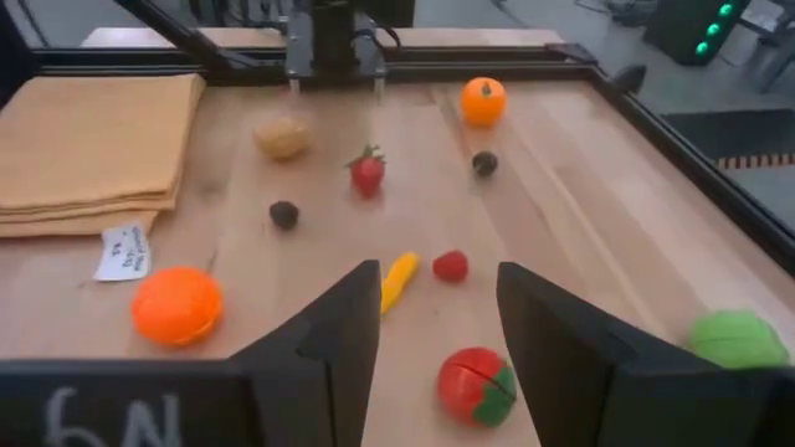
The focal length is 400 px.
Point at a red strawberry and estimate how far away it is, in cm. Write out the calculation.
Location: (451, 265)
Edges: (432, 266), (467, 266)
Size in the image = 467 - 432 = 35 px
Physical size ~ 2.7 cm
Distance from the camera = focal length * physical size / size in the image = 400 * 2.7 / 35 = 30.9 cm
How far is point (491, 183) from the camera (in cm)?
40.4
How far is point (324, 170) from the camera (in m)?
0.40
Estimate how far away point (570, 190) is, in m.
0.41
